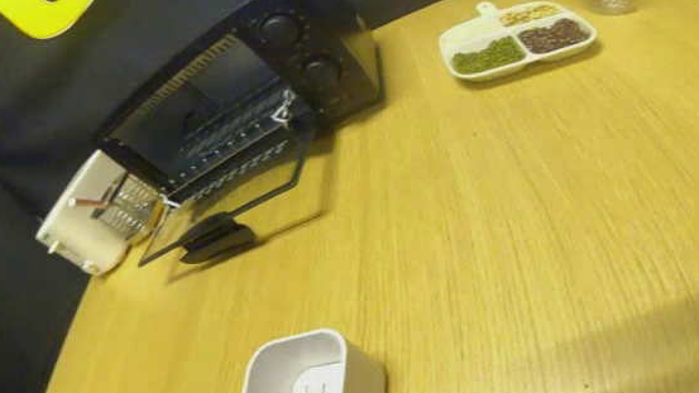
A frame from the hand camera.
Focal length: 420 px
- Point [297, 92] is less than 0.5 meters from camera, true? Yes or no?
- Yes
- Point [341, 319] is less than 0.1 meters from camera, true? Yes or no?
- No
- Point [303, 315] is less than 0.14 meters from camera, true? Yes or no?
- No
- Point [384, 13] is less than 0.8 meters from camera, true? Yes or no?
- Yes
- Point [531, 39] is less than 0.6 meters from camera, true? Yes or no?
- Yes
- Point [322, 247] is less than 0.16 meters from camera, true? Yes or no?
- No
